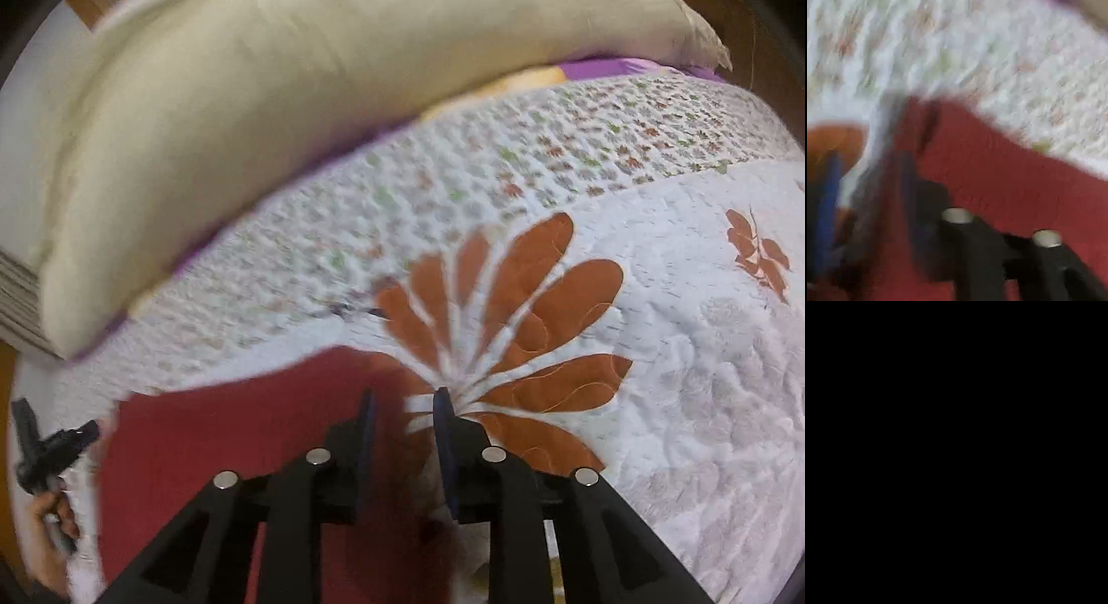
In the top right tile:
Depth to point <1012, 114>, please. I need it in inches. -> Depth: 9 in.
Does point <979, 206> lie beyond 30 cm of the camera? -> no
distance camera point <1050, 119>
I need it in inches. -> 11 in.
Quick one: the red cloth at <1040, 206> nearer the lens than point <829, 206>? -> no
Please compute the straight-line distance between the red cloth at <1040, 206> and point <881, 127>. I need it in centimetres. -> Looks like 14 cm.
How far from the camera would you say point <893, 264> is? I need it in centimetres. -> 14 cm.
